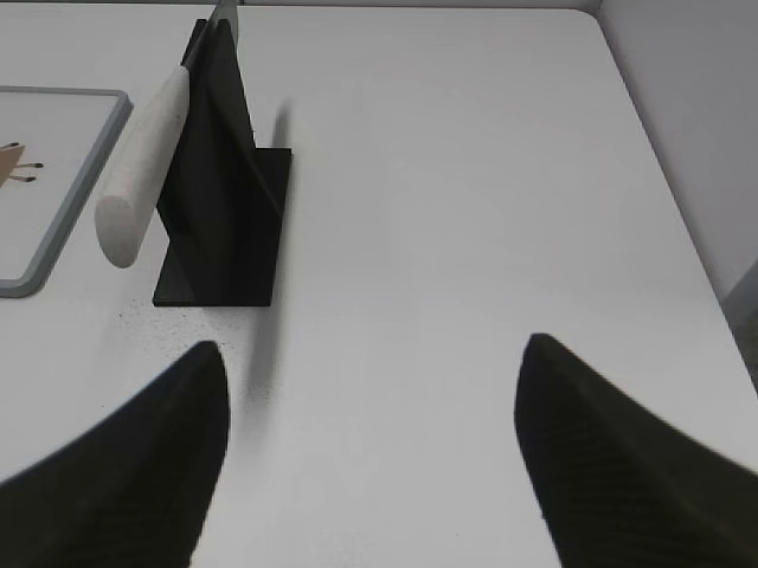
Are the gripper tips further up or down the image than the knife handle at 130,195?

down

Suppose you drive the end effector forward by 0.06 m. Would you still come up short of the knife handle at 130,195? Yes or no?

yes

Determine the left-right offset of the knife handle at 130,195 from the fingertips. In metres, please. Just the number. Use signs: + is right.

-0.10

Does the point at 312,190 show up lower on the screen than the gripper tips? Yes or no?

no

